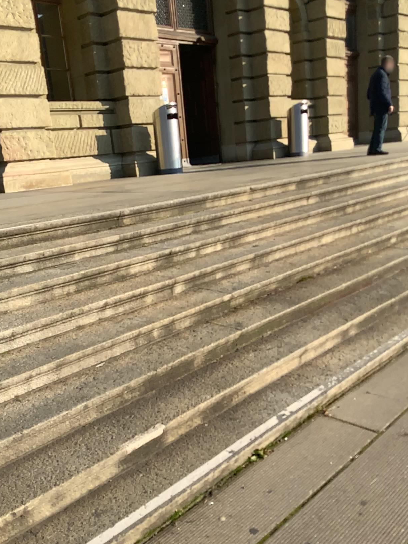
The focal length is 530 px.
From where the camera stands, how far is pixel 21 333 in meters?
3.04

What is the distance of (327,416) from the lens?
3045 millimetres

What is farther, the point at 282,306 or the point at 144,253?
the point at 144,253

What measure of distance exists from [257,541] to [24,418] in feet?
4.00

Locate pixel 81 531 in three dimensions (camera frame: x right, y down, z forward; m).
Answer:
(-0.49, 1.04, 2.08)

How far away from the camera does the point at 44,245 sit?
3953mm

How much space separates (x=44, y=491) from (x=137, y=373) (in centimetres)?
92

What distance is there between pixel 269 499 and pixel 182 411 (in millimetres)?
642

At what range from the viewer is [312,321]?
3869 mm

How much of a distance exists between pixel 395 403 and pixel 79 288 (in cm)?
212

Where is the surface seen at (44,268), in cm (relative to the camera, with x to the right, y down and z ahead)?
(-111, -2, 366)

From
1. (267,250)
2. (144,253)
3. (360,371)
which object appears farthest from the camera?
(267,250)

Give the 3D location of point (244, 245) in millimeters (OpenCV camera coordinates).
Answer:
(371, -236, 4805)

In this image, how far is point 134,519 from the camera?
2150 mm

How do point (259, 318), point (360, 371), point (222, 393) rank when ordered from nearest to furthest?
point (222, 393) → point (360, 371) → point (259, 318)

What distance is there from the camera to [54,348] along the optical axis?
2.99 meters

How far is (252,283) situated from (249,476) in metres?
1.84

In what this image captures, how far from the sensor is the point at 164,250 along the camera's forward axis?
4.35 metres

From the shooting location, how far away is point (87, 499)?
7.46 feet

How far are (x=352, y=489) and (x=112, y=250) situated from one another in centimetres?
251

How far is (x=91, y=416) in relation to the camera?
265cm

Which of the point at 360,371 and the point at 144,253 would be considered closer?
the point at 360,371

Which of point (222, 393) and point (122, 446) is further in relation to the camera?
point (222, 393)
